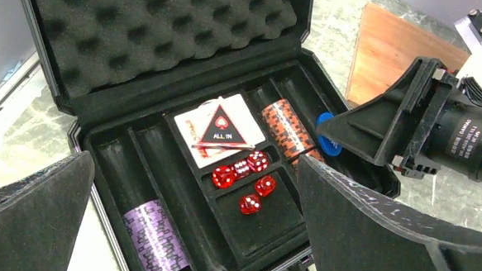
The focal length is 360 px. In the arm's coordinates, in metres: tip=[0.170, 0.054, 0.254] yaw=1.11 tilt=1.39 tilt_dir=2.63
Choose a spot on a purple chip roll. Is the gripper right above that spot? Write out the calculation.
Purple chip roll: at (156, 243)
Spot straight below the gripper: (139, 240)
Offset right in the picture ~ 0.016 m
Offset up in the picture ~ -0.002 m
Picture right, in the arm's axes = (cos(yaw), sin(yaw)) = (cos(1.11), sin(1.11)) = (0.445, 0.896)
Picture up, in the arm's axes = (-sin(yaw), cos(yaw)) = (-0.896, 0.445)
Move = offset right * picture right + offset up * picture up = 0.016 * (0.445, 0.896) + (-0.002) * (-0.896, 0.445) = (0.009, 0.013) m
Target = tip + move = (0.170, 0.054) + (0.009, 0.013) = (0.179, 0.067) m
Length of the move = sqrt(0.009**2 + 0.013**2) = 0.016 m
Lined up (within 0.02 m)? 0.016 < 0.02, so yes
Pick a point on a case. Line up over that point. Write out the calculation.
Case: at (166, 1)
Spot straight below the gripper: (139, 240)
Offset right in the picture ~ -0.003 m
Offset up in the picture ~ 0.220 m
Picture right, in the arm's axes = (cos(yaw), sin(yaw)) = (cos(1.11), sin(1.11)) = (0.445, 0.896)
Picture up, in the arm's axes = (-sin(yaw), cos(yaw)) = (-0.896, 0.445)
Move = offset right * picture right + offset up * picture up = -0.003 * (0.445, 0.896) + 0.220 * (-0.896, 0.445) = (-0.198, 0.095) m
Target = tip + move = (0.170, 0.054) + (-0.198, 0.095) = (-0.028, 0.149) m
Length of the move = sqrt((-0.198)**2 + 0.095**2) = 0.220 m
Lined up before moving (within 0.02 m)? 0.220 >= 0.02, so no
